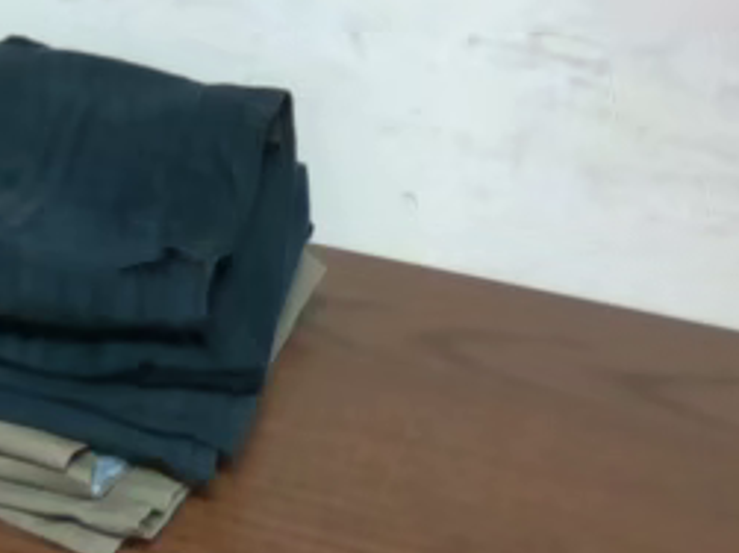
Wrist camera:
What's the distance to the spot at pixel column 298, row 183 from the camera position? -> 0.493 meters
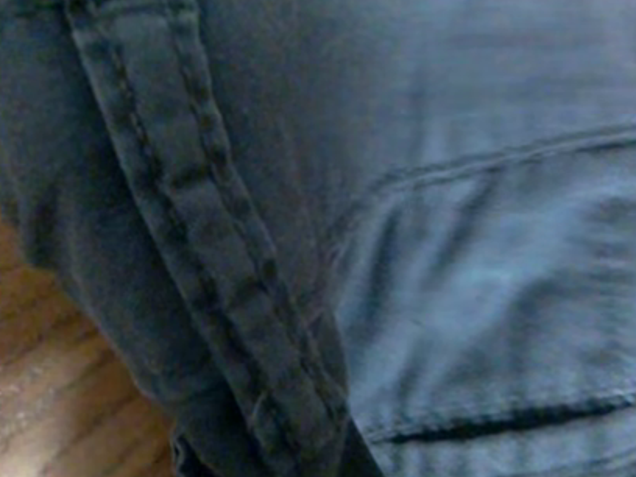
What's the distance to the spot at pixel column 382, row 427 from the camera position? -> 0.127 meters
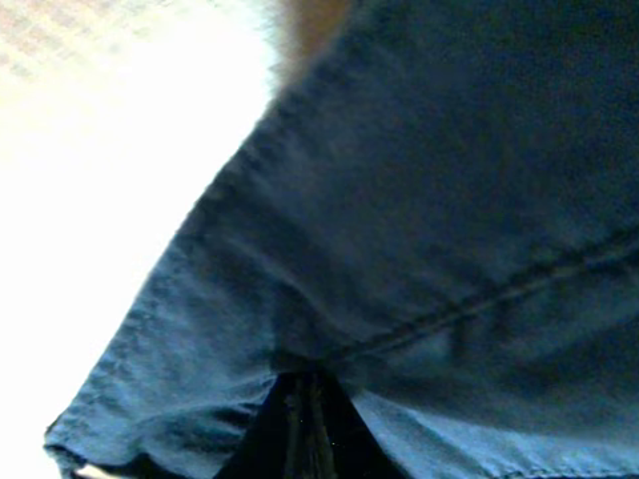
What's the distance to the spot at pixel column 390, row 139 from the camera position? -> 0.070 meters
